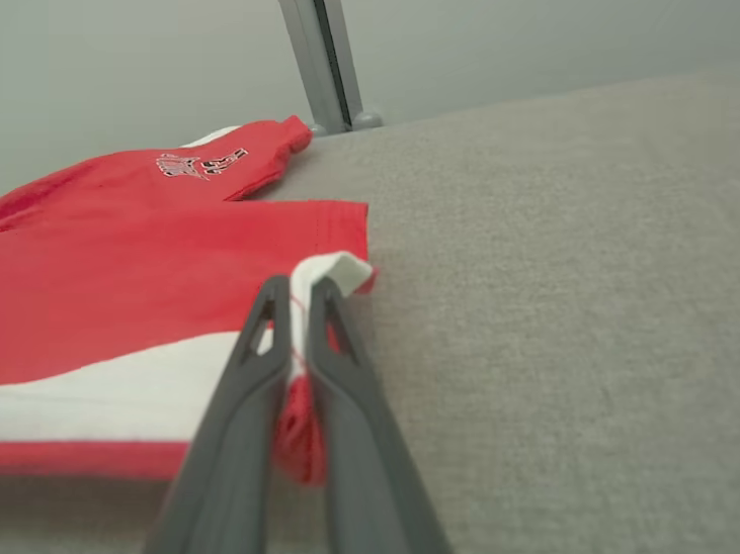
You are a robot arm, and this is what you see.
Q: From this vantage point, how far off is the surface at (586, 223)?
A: 20.4 centimetres
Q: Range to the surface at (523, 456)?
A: 14.0 centimetres
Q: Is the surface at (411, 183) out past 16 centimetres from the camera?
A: yes
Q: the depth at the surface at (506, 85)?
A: 57.6 centimetres
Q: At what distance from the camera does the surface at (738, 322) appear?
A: 16.0 centimetres
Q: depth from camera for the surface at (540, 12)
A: 52.2 centimetres
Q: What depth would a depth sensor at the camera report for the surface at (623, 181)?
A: 22.1 centimetres
